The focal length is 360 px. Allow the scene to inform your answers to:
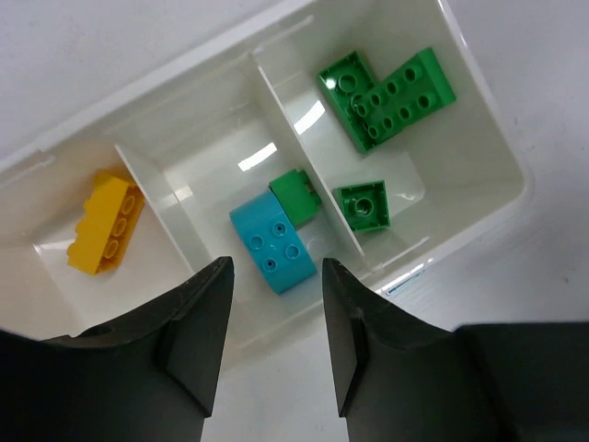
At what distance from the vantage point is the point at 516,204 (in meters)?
0.183

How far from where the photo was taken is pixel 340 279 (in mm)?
115

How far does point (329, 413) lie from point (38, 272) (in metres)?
0.243

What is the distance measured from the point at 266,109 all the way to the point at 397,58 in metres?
0.089

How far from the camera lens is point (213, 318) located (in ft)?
0.368

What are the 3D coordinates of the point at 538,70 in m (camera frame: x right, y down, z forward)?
(0.186, -0.120, 0.273)

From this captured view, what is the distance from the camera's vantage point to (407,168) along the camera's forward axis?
0.271 metres

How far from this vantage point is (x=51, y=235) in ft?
0.843

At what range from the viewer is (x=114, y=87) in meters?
0.254

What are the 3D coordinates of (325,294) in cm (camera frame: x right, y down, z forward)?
(1.2, 2.8, 14.8)

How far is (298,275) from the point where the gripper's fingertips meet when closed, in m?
0.080

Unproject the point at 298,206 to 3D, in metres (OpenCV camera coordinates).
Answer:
(0.001, -0.012, 0.230)

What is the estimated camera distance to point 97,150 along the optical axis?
201 millimetres

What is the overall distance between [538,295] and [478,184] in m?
0.140

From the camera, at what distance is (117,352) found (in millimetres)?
52

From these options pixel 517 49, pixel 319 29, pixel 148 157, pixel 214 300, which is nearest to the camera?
pixel 214 300

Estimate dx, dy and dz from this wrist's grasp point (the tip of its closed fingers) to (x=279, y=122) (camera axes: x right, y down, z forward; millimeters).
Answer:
(-6, -83, 85)

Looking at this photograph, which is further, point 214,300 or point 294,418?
point 294,418

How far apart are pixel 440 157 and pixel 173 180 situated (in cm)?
18.4

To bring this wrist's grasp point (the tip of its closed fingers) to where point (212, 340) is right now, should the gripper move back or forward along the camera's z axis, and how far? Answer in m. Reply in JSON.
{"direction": "back", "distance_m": 0.038}

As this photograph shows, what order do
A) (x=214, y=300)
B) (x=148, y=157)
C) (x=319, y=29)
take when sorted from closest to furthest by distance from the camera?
(x=214, y=300) → (x=319, y=29) → (x=148, y=157)

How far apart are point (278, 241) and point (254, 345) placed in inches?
2.60

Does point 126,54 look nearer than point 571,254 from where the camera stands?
Yes

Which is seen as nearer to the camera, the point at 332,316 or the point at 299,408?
the point at 332,316

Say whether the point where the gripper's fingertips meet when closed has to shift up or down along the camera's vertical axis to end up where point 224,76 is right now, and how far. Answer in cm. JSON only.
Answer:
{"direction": "up", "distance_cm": 10.2}

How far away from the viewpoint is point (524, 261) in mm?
285

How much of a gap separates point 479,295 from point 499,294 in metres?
0.017
